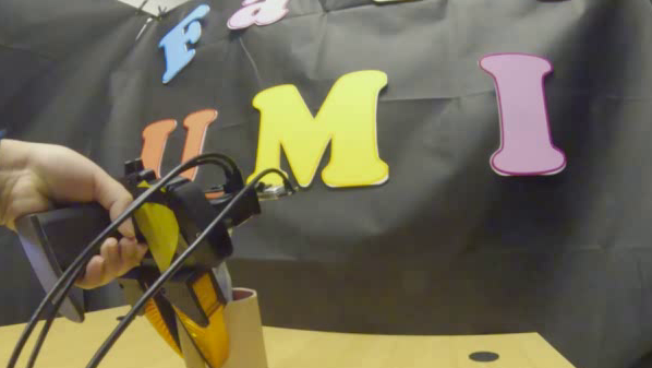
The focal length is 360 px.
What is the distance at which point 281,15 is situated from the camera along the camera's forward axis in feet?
3.182

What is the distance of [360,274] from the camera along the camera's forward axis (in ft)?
2.297

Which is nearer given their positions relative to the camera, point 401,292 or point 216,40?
point 401,292

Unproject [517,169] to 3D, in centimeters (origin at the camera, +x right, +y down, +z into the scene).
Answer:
(34.3, -3.9, 57.0)

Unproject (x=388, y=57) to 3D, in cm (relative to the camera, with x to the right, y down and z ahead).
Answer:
(13.2, -34.3, 77.3)

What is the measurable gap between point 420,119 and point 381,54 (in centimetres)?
23.7

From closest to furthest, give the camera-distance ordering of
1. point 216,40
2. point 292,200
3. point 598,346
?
point 598,346 < point 292,200 < point 216,40

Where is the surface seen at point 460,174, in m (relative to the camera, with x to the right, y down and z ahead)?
(0.250, -0.025, 0.623)

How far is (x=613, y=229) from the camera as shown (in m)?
0.484

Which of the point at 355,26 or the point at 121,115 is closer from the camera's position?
the point at 355,26

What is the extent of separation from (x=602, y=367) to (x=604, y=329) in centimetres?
9.8

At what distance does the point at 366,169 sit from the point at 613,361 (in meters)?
0.692

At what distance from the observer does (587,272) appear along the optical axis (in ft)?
1.634

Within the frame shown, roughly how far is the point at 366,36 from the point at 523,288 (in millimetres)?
757

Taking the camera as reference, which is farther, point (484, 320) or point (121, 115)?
point (121, 115)

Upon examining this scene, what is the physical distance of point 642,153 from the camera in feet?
1.552

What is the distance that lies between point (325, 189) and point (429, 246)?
0.263 meters

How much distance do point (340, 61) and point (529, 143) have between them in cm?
49.9

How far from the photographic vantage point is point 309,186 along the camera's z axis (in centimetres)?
78.6

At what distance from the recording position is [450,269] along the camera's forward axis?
622 millimetres

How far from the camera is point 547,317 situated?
1.719ft

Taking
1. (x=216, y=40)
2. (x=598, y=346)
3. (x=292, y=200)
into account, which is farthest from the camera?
(x=216, y=40)

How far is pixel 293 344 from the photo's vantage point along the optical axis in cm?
63.3
